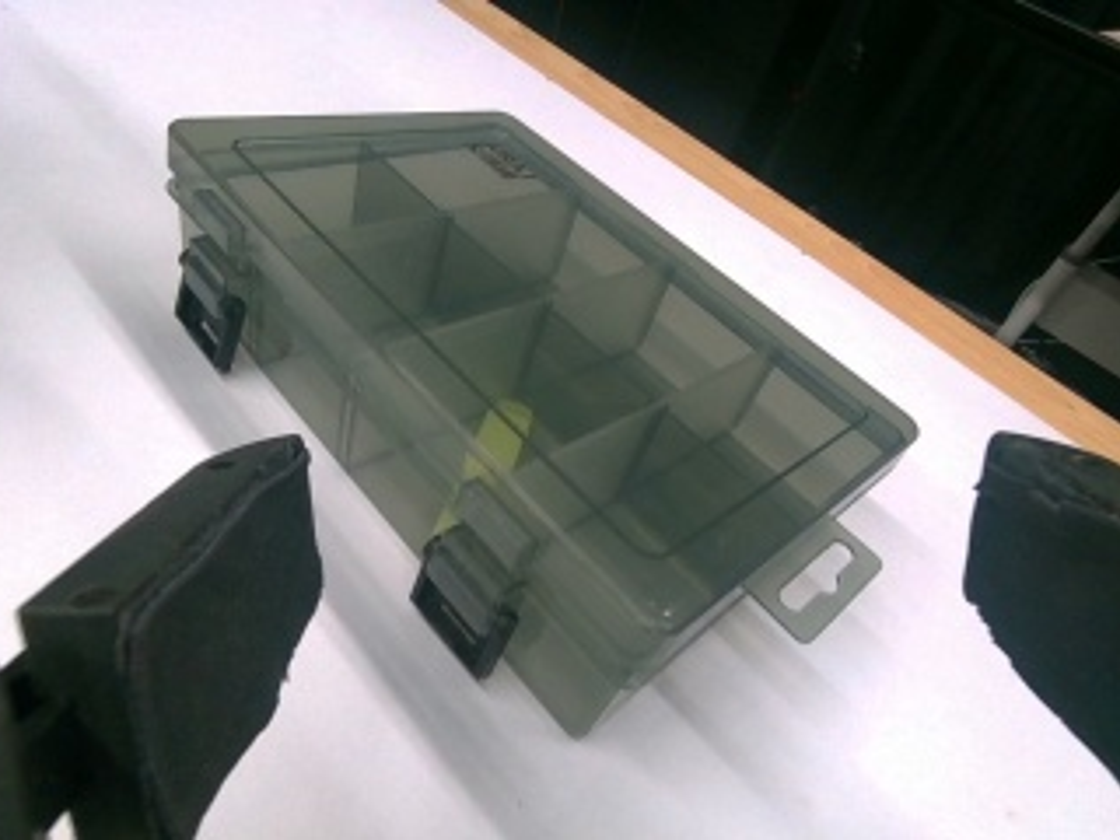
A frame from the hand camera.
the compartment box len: 8 inches
